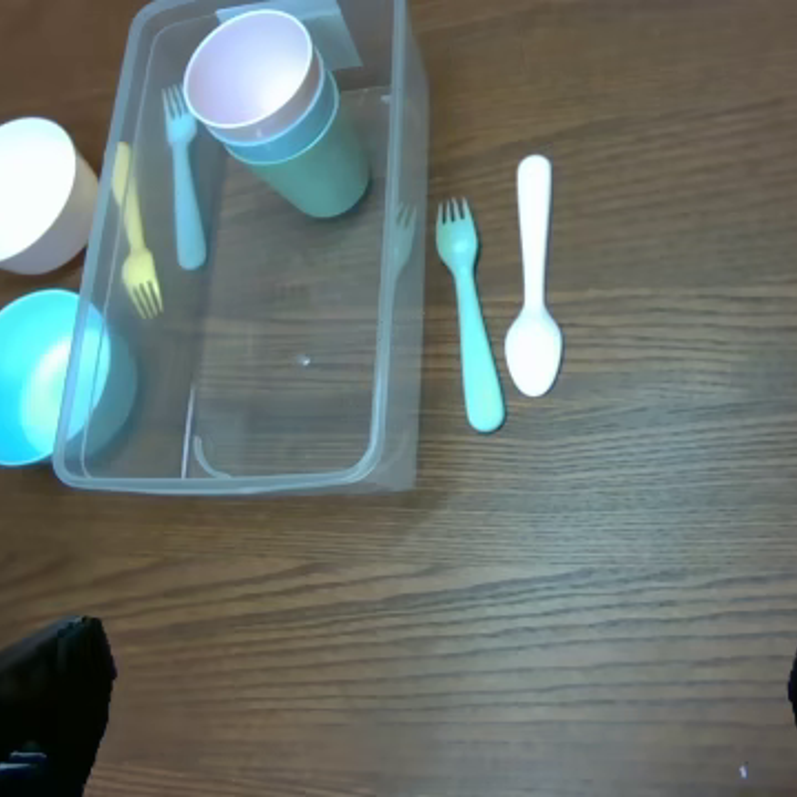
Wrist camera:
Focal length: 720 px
Q1. With the camera turning leftward, would whatever is at the centre of the current view leave the shot later or earlier than the pink cup?
1: later
2: earlier
A1. 2

Q2. Quick one, camera's view: which side of the pink cup is closer to the gripper, right or left?
1: right
2: left
A2. 1

